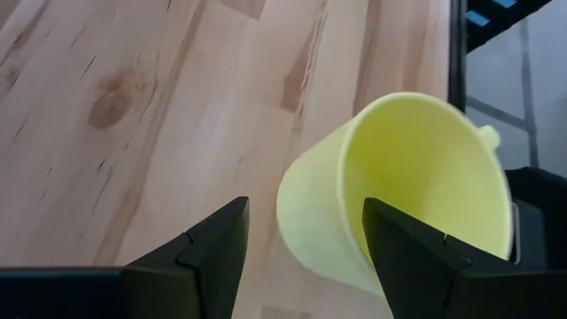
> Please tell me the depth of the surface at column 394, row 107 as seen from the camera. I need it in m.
The depth is 0.123 m.
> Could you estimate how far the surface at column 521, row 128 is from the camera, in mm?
The camera is 1745 mm from the surface at column 521, row 128.
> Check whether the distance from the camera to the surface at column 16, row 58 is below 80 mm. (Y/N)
N.
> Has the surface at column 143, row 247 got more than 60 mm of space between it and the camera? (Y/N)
Y.
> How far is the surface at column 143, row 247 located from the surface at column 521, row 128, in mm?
Close to 2220 mm.
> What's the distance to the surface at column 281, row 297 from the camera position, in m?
Roughly 0.173 m.
